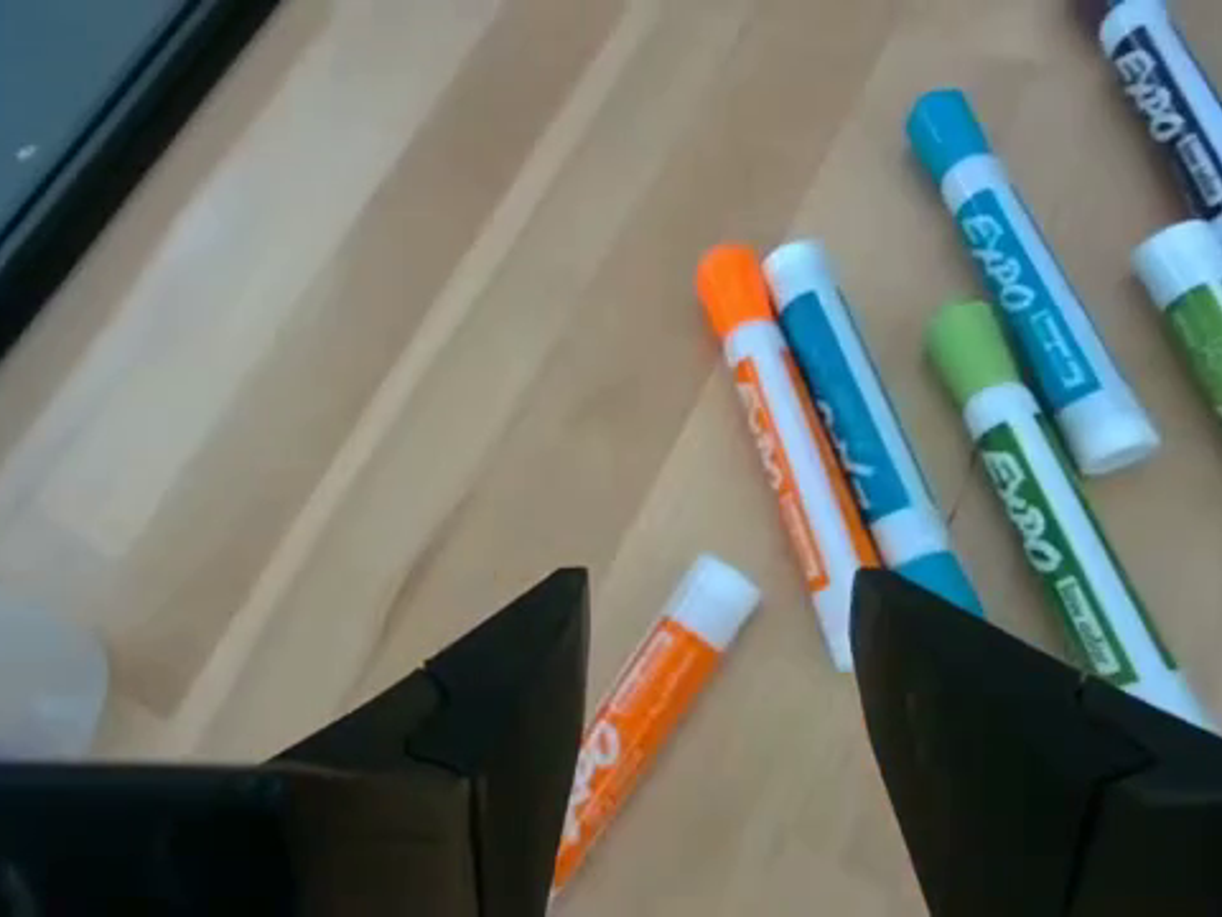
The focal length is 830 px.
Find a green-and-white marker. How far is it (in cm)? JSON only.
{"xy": [1121, 653], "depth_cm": 17.6}
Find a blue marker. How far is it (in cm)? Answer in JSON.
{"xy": [1106, 424], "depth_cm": 19.6}
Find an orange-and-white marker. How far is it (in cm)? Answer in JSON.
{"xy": [823, 523], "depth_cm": 19.8}
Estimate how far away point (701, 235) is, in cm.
25.6
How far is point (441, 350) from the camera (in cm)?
25.8
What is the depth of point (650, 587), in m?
0.216
